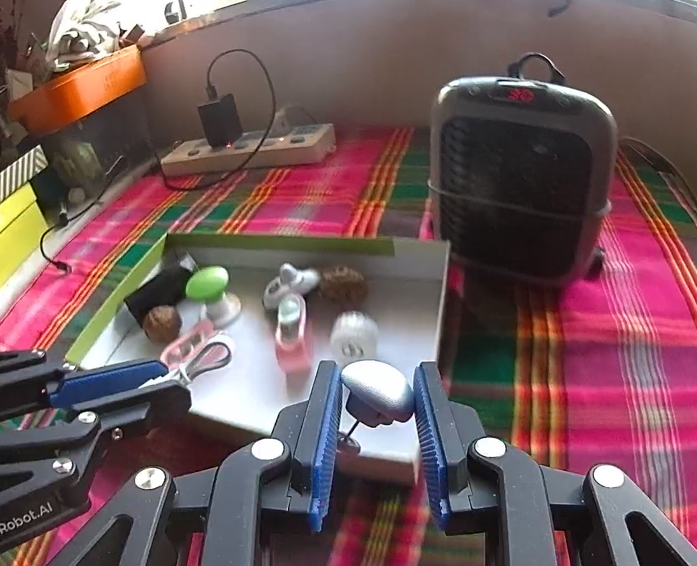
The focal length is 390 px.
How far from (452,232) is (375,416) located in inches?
6.84

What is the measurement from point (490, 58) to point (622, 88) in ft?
0.59

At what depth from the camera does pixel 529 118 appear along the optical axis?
184mm

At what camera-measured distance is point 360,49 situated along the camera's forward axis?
0.46 metres

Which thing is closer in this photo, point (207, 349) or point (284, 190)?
point (207, 349)

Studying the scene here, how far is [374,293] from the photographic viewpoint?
27.0cm

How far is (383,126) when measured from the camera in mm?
524

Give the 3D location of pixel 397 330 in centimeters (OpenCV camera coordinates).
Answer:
(3.0, 3.0, 24.4)

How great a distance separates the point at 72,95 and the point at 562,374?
66.8cm

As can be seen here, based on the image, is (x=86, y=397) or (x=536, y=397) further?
(x=536, y=397)

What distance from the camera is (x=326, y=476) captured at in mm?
81

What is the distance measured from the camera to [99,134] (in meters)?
0.52

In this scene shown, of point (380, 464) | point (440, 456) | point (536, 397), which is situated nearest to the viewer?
point (440, 456)

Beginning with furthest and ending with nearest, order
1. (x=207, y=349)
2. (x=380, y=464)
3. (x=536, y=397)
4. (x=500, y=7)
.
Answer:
(x=500, y=7) > (x=207, y=349) > (x=536, y=397) > (x=380, y=464)

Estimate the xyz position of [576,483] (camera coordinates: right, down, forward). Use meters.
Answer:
(0.048, 0.043, 0.065)

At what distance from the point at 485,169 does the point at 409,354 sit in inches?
4.71

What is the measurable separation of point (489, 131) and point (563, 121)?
44 mm

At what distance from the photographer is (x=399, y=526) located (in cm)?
15.6

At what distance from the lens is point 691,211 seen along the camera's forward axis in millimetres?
290

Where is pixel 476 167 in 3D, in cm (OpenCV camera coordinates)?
(7.6, -6.9, 21.9)

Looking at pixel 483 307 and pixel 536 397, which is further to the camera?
pixel 483 307

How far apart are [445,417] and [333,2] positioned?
53.0 centimetres

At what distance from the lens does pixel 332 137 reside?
48.8 cm
